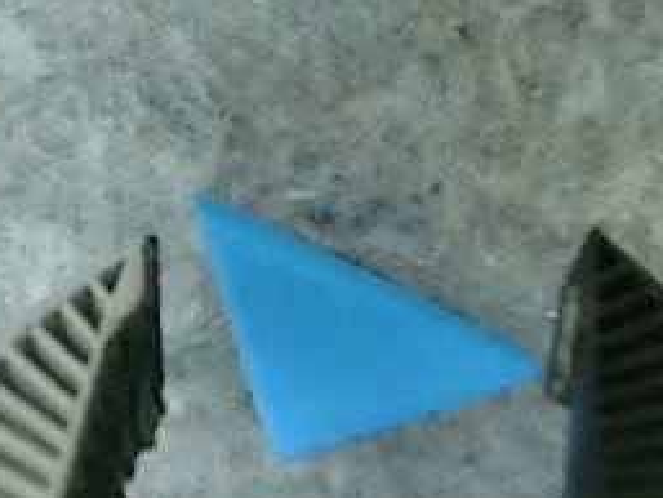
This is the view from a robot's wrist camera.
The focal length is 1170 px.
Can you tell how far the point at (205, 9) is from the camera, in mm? The depth is 138 millimeters.
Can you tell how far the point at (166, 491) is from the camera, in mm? It's 149 millimeters away.
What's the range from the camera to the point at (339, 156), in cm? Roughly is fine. That's 14 centimeters.
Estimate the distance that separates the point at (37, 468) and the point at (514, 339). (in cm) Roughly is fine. ~7 centimeters
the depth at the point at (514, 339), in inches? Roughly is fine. It's 6 inches away.
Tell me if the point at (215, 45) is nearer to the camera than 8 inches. Yes.
